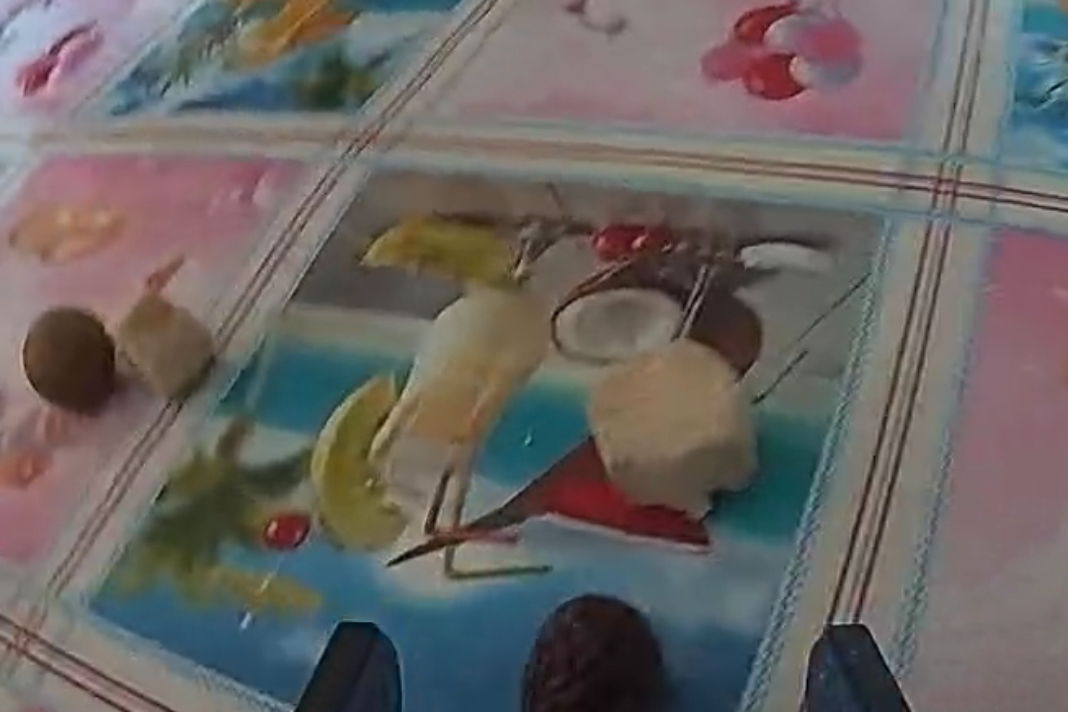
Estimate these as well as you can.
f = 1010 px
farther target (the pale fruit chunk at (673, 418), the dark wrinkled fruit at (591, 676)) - the pale fruit chunk
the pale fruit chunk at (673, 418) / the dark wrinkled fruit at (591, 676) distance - 4 centimeters
